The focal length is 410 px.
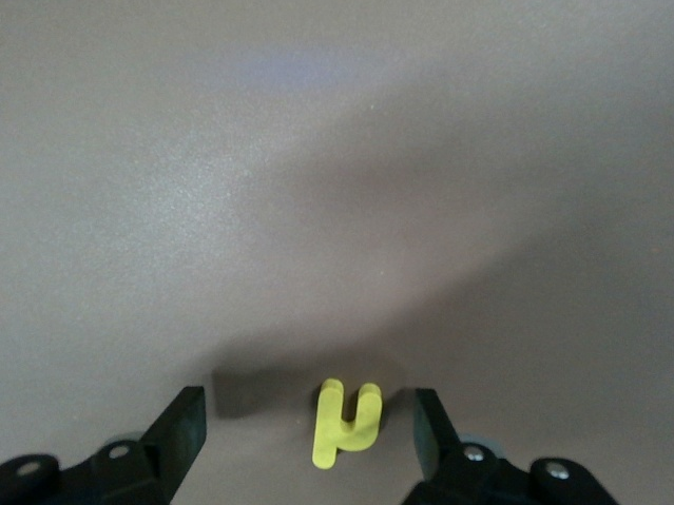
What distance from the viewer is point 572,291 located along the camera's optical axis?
14.4cm

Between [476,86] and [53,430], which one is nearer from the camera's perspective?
[476,86]

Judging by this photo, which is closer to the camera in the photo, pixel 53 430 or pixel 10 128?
pixel 10 128

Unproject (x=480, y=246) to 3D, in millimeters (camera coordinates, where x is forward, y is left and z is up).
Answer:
(143, -50, 2)

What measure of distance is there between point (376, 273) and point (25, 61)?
143 mm

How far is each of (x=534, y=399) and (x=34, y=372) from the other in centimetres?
19.6

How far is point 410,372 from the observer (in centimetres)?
15.3

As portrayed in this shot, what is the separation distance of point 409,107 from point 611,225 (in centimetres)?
8.1

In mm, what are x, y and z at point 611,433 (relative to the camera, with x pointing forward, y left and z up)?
(152, -104, -69)

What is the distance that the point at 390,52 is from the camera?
0.13 m

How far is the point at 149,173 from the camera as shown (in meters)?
0.15

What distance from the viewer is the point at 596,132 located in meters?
0.13

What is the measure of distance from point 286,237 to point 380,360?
0.188 ft

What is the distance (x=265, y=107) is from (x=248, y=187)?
1.10 inches

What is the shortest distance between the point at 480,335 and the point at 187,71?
139mm

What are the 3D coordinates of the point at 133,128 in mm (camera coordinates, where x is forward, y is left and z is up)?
(143, 72, 44)

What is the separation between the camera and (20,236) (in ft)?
0.50

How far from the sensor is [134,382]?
6.34 inches

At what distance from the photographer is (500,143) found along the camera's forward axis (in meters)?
0.14

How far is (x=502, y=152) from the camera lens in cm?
13.7
